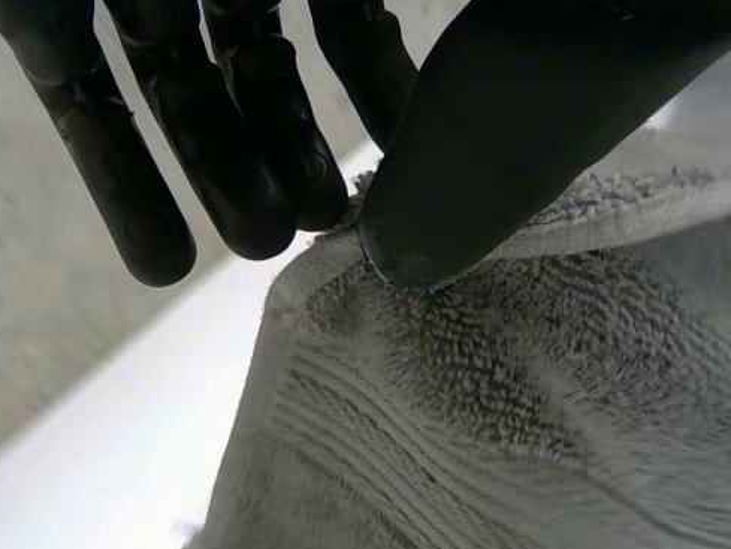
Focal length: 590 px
Prompt: I want to know how far the surface at (87, 223) is from the camera.
Response: 64.5 cm

Prompt: Tell me how far into the scene the surface at (187, 410) sits, measured from the camera.
Response: 49.7 cm

Prompt: Measure the surface at (211, 338) to the surface at (187, 410), straight line.
Response: 10.6 cm

Prompt: How far back from the lens is the surface at (9, 54)?
Response: 57.8 cm

Prompt: what depth is the surface at (30, 250) at
Response: 61.5 cm

